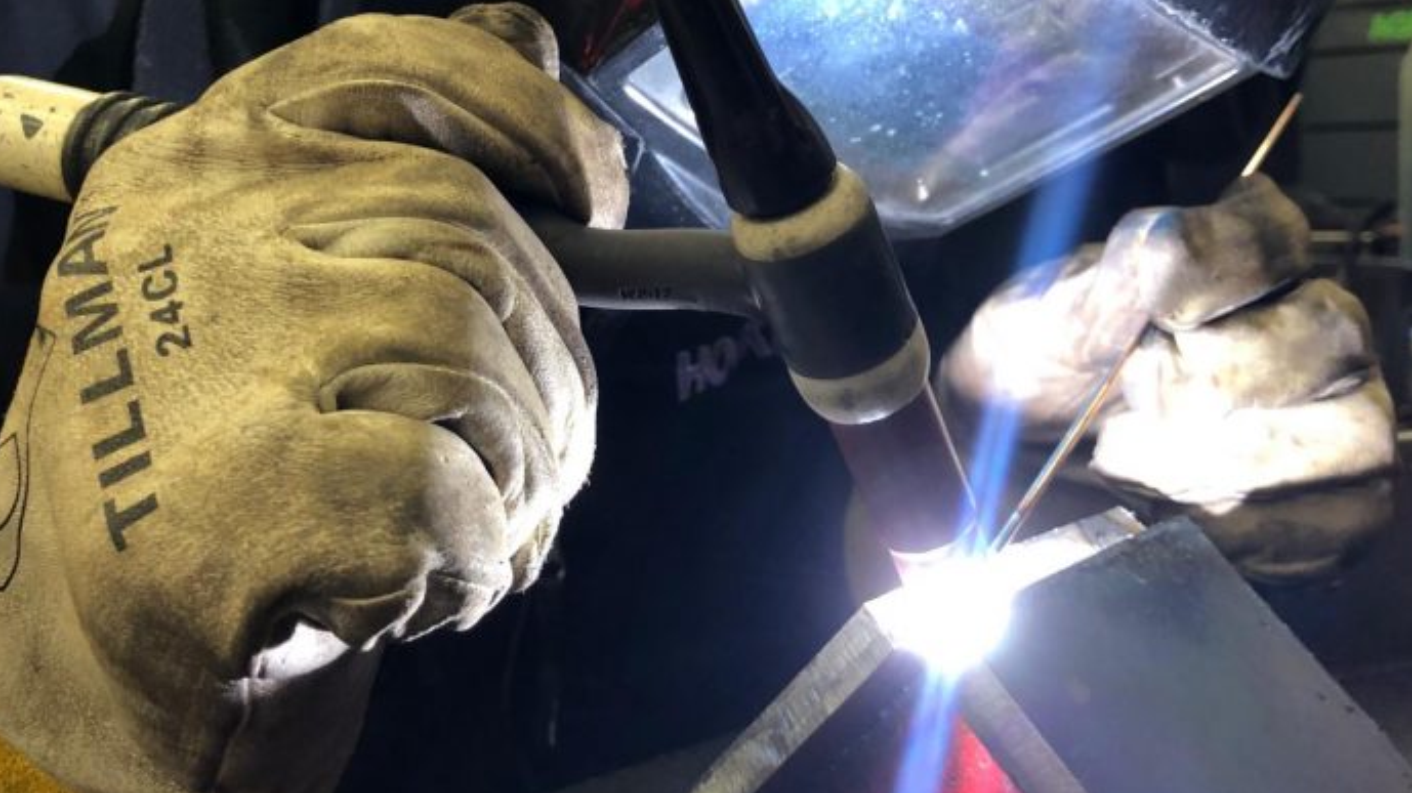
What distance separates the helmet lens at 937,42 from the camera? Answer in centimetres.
52.4

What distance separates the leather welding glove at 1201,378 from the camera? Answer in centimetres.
62.3

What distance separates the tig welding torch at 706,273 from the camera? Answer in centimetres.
40.6

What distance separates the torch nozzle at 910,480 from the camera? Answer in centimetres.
41.9

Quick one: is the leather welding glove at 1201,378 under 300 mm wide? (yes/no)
yes

